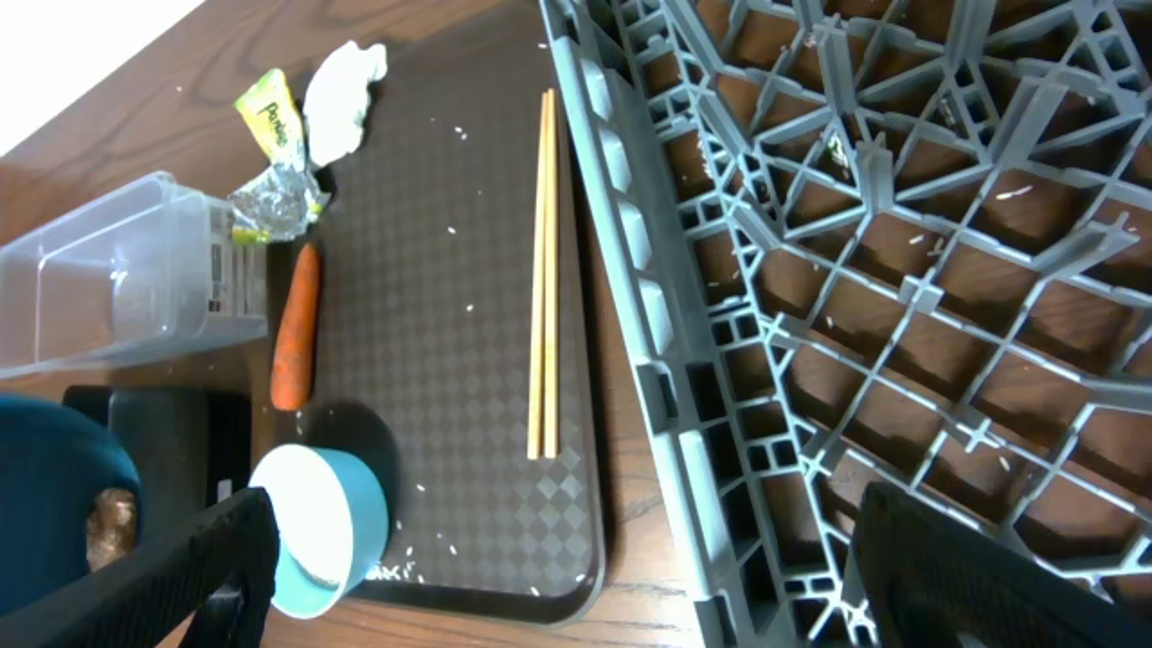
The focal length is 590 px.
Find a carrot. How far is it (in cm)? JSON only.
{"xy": [297, 323], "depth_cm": 47.0}
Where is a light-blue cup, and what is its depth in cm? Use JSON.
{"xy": [317, 557], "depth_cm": 44.2}
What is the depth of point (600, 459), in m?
0.356
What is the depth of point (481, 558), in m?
0.390
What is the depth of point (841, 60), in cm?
24.0
